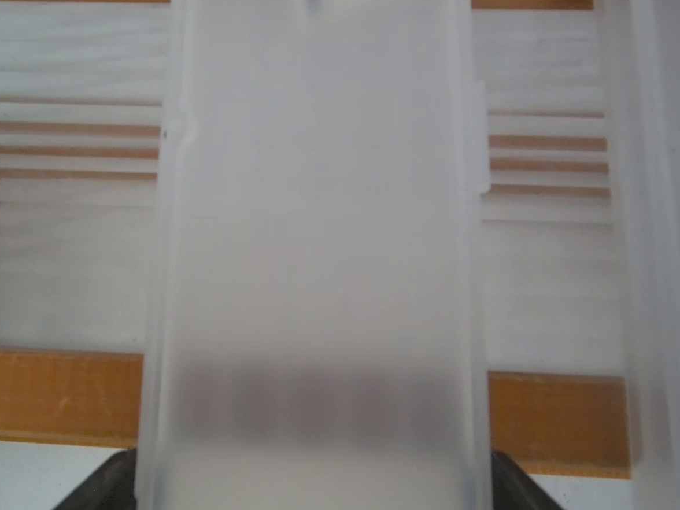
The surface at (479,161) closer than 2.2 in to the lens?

no

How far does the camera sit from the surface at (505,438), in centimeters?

10 cm

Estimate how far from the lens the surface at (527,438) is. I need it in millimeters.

102 mm

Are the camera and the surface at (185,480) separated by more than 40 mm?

yes

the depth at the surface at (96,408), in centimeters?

10 cm

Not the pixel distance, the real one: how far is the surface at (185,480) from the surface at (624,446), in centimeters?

11 cm

